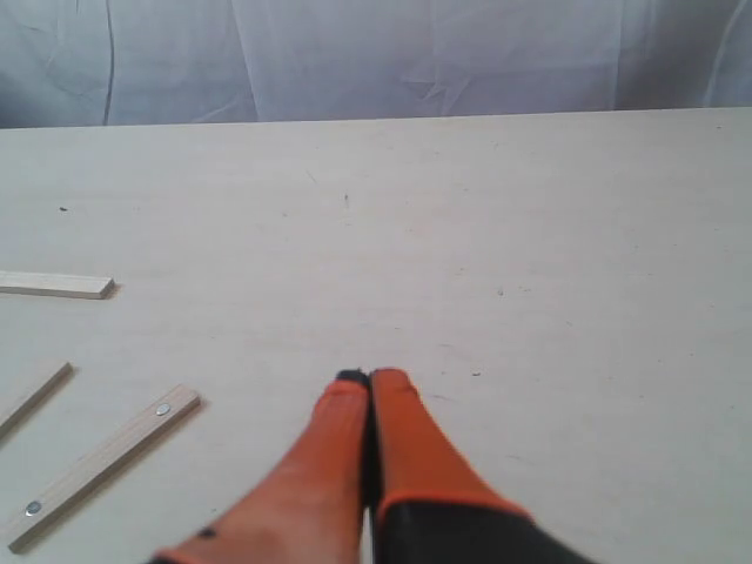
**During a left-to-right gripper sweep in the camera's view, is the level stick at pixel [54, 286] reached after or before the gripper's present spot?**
before

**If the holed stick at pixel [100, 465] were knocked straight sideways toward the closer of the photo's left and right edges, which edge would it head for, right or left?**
left

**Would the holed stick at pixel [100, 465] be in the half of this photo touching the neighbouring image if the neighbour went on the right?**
no

